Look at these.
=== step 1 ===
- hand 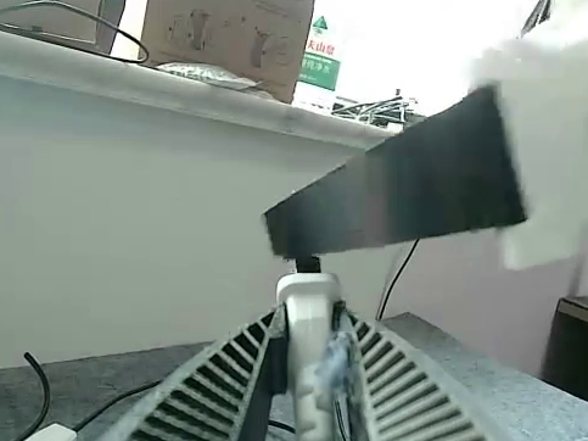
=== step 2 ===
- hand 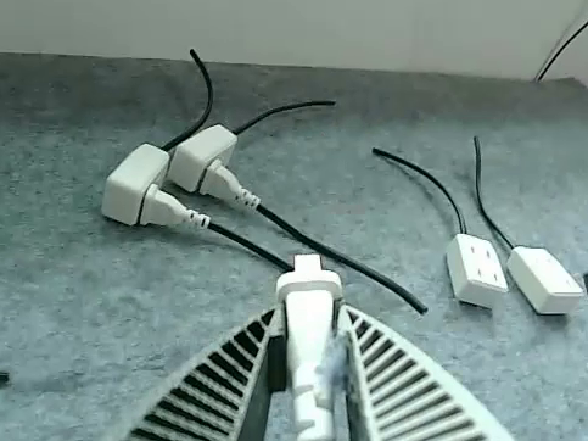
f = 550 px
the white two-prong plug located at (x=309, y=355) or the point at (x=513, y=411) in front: the white two-prong plug located at (x=309, y=355)
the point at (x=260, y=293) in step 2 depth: 31.5 centimetres
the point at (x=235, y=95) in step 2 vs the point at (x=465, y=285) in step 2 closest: the point at (x=465, y=285) in step 2
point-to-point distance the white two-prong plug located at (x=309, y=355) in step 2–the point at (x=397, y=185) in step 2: 32.9 centimetres
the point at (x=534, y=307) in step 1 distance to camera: 104.7 centimetres
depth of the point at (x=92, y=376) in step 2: 25.5 centimetres
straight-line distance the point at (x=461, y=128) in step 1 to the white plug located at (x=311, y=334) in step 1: 5.7 centimetres
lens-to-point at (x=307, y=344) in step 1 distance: 12.3 centimetres
